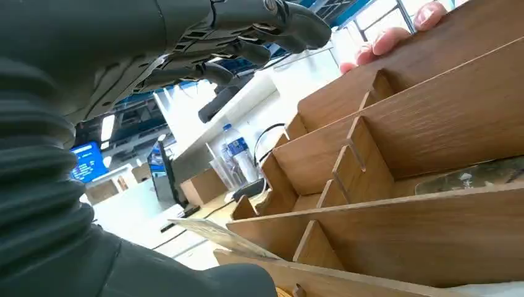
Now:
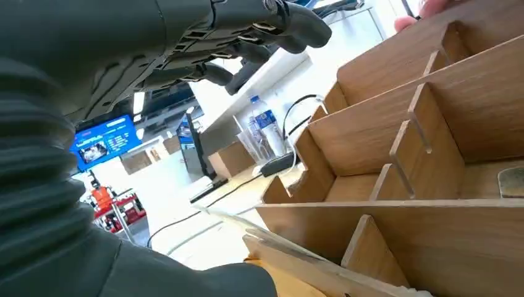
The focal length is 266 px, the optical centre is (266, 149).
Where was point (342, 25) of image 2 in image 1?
[306, 61]
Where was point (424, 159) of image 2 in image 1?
[360, 177]
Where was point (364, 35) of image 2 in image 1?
[324, 71]
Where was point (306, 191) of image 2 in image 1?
[272, 209]
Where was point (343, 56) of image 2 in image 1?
[308, 89]
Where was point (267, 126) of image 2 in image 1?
[239, 153]
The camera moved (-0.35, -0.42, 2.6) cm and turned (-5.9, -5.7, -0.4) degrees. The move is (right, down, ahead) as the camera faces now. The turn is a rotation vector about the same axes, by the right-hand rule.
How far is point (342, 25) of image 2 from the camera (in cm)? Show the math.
Same point in image 1: (306, 61)
Lens distortion: small
Corrected for the turn = (306, 61) rotated by (5.9, 5.7, 0.4) degrees = (337, 28)
Shift in x = 337 - 342 = -5 px, too small to triangulate
Depth ≈ 49.9 cm
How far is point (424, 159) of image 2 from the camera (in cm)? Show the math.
Same point in image 1: (360, 177)
Lens distortion: small
Corrected for the turn = (360, 177) rotated by (5.9, 5.7, 0.4) degrees = (390, 151)
Shift in x = 390 - 424 = -34 px
Pixels from centre = 390 - 266 = 124 px
Depth = (focal length · move right - pixels from centre · move ahead) / shift = (266 · (-0.35) - 124 · 2.6) / (-34) = (-93.1 - 322.4) / (-34) = -415.5 / (-34) = 12.2 cm
